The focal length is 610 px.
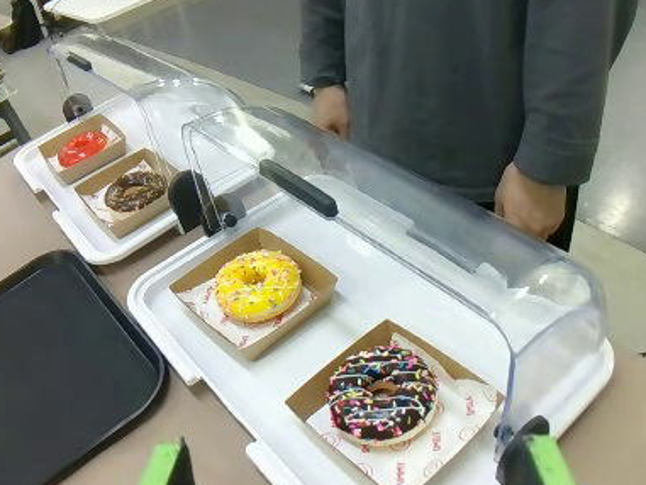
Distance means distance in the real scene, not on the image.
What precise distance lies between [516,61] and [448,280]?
358 millimetres

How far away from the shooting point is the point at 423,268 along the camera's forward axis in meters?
0.390

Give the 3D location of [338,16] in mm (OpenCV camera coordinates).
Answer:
(22, -334, 862)

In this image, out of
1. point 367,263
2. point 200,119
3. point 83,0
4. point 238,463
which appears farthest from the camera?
point 83,0

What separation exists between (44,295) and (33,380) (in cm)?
14.0

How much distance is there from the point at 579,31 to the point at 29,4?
195.21 inches

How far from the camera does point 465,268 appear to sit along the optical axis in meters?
0.388

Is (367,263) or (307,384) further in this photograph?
(367,263)

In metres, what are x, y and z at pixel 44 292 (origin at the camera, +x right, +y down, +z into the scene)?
(-0.363, 0.063, 0.741)

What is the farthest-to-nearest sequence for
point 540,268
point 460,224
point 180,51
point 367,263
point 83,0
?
1. point 180,51
2. point 83,0
3. point 367,263
4. point 460,224
5. point 540,268

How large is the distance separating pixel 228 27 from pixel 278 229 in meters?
3.425

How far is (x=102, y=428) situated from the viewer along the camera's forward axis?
0.566 m

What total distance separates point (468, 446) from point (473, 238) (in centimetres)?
18.3

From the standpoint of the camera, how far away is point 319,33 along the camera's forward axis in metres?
0.893

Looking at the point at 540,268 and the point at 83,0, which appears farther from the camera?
the point at 83,0

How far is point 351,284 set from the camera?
25.68 inches

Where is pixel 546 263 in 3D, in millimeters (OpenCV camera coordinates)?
(153, 14, 400)

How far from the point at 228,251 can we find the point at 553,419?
1.314 ft

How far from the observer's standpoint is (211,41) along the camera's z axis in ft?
12.071

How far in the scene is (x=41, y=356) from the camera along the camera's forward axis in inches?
25.70

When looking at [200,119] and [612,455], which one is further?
[200,119]

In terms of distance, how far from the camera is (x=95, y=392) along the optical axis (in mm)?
602

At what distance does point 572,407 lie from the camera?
463 mm
